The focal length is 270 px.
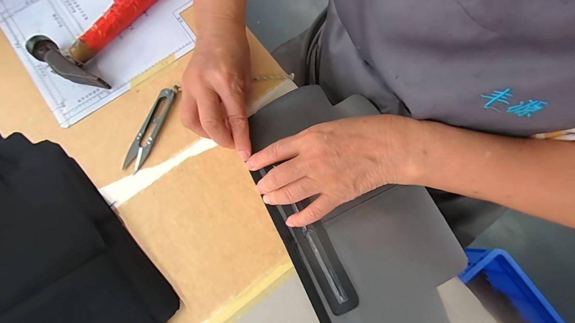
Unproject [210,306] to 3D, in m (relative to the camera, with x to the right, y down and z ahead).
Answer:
(-0.078, 0.148, 0.273)

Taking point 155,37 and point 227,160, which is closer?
point 227,160

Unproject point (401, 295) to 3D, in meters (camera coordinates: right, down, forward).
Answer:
(0.116, 0.136, 0.272)

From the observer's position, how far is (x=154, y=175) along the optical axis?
30.2cm

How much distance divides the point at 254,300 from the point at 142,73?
296mm

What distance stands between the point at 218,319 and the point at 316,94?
258 millimetres

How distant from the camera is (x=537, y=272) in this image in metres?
1.591

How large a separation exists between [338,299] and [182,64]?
0.324 meters

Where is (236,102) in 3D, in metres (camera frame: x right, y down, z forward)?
(-0.050, -0.058, 0.265)

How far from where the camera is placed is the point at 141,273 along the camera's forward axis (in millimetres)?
272

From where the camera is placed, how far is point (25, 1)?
1.150 ft

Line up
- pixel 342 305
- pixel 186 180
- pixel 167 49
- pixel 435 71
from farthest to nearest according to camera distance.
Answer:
pixel 167 49 > pixel 186 180 > pixel 342 305 > pixel 435 71

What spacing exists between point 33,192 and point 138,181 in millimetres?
105

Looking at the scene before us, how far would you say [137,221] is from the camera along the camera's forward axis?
0.292 meters

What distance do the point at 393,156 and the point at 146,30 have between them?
0.337 meters

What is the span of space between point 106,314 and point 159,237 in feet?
0.255

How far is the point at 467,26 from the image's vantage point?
0.159 m

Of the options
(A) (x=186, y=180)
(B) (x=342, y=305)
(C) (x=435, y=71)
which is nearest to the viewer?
(C) (x=435, y=71)

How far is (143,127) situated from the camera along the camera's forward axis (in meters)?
0.309

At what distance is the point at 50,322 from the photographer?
0.232 m

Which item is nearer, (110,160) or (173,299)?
(173,299)

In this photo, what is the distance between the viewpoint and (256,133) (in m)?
0.305

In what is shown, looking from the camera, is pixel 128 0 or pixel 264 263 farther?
pixel 128 0
